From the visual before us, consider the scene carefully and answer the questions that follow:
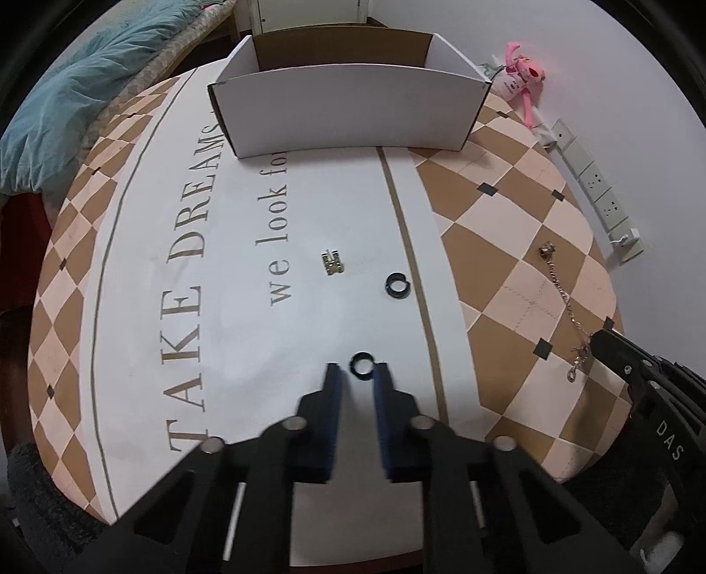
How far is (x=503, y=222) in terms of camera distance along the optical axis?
0.163 meters

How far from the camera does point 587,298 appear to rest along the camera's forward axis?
0.488 ft

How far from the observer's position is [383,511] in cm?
10.7

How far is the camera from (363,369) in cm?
13.0

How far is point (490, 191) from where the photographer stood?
0.562 ft

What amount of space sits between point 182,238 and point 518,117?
0.353m

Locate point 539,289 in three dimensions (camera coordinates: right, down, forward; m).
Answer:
(0.121, -0.007, 0.148)

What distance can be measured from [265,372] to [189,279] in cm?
7.4

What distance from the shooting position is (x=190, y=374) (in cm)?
12.3

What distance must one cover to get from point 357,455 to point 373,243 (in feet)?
0.372

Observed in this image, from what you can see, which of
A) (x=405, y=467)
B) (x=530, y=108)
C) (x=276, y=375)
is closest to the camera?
(x=405, y=467)

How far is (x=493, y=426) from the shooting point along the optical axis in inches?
4.81

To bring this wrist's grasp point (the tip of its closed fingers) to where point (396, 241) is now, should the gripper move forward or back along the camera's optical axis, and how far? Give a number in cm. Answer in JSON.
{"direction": "forward", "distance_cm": 2.2}

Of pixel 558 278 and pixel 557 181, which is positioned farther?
pixel 557 181

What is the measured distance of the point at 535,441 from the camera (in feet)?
0.388

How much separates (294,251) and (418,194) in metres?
0.088

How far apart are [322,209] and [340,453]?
136mm

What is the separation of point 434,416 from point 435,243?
9.8 cm

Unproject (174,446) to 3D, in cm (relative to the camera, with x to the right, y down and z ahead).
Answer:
(-10.0, 8.1, 10.9)

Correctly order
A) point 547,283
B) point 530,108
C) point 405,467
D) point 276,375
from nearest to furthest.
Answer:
point 405,467, point 276,375, point 547,283, point 530,108

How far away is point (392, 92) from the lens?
13.1 cm

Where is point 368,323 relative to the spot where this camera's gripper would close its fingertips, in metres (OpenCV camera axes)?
(0.007, -0.023, 0.007)

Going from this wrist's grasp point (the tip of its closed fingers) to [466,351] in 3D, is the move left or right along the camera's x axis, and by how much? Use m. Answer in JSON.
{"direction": "right", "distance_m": 0.060}

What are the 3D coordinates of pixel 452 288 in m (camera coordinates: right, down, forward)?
(0.055, -0.007, 0.145)

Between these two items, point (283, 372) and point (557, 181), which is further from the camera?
point (557, 181)

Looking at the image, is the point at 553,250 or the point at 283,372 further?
the point at 553,250

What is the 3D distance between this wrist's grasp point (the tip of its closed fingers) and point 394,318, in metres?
0.034
